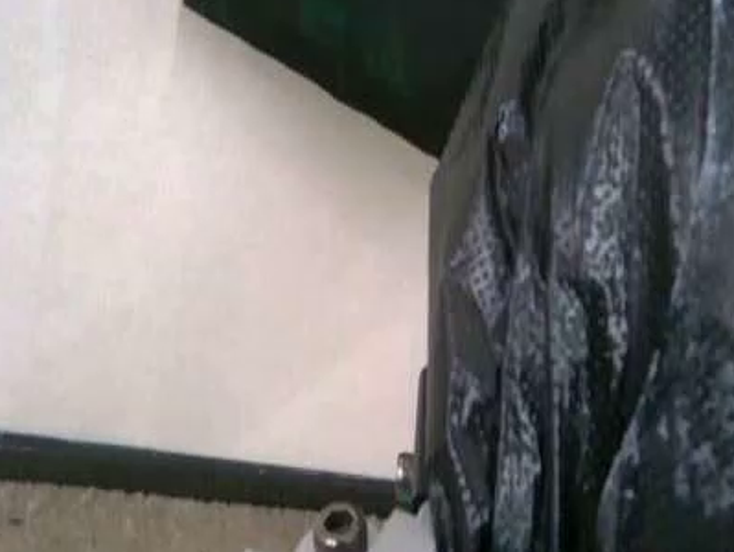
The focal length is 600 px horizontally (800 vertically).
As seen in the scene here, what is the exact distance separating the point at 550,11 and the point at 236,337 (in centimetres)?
47.1

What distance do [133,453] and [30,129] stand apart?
27.5cm

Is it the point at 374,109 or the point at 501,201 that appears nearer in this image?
the point at 501,201

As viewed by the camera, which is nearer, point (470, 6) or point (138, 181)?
point (470, 6)

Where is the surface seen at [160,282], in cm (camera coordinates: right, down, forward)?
(-15.4, 0.5, 47.9)

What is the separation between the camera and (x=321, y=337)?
0.539 meters

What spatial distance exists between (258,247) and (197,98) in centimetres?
10.2

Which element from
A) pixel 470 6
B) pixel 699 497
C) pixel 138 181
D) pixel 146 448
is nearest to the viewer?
pixel 699 497

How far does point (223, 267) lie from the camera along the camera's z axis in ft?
1.572

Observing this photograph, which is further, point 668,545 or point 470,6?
point 470,6

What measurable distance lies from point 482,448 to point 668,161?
0.114 ft

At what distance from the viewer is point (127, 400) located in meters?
0.549

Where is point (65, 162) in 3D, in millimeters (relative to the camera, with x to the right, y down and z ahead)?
(-188, -52, 411)

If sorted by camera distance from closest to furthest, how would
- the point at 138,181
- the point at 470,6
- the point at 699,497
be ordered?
1. the point at 699,497
2. the point at 470,6
3. the point at 138,181

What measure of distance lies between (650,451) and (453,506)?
0.088 ft

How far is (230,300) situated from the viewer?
499mm

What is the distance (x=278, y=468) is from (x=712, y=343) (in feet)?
2.030

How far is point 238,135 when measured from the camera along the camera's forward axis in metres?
0.415

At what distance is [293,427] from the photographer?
0.611 meters

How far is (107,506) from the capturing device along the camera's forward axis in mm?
605

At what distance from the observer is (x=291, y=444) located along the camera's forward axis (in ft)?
2.058

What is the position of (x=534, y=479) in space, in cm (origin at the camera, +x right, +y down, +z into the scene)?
(2.1, 1.9, 7.1)

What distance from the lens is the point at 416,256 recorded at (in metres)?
0.499
